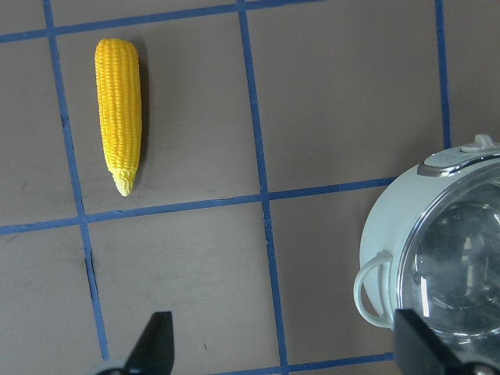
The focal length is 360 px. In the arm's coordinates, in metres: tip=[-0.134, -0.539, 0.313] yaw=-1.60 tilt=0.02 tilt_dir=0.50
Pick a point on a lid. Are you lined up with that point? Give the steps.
Lid: at (448, 276)
Going straight down, the gripper lands at: (264, 211)
Offset right in the image ≈ 0.218 m
Offset up in the image ≈ -0.073 m
Image right, in the arm's axes = (cos(yaw), sin(yaw)) = (cos(-1.60), sin(-1.60)) = (-0.029, -1.000)
Image up, in the arm's axes = (-sin(yaw), cos(yaw)) = (1.000, -0.029)
Move = offset right · image right + offset up · image up = 0.218 · (-0.029, -1.000) + (-0.073) · (1.000, -0.029) = (-0.079, -0.216) m
New position = tip + move = (-0.134, -0.539) + (-0.079, -0.216) = (-0.213, -0.755) m
Length of the move = √((-0.079)² + (-0.216)²) = 0.230 m
Lined up (within 0.02 m)? 0.230 ≥ 0.02, so no
